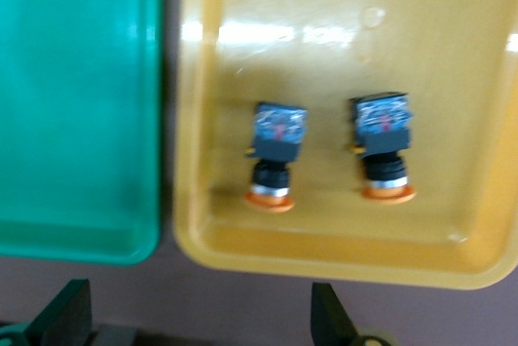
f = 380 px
<question>Left/right offset of the green tray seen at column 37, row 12 with respect to the end effector?
A) right by 5.2 in
B) left by 5.2 in</question>
<answer>B</answer>
<question>fingertips to the green tray, forward component along the gripper's axis only?
A) 5.4 in
B) 11.5 in</question>
<answer>A</answer>
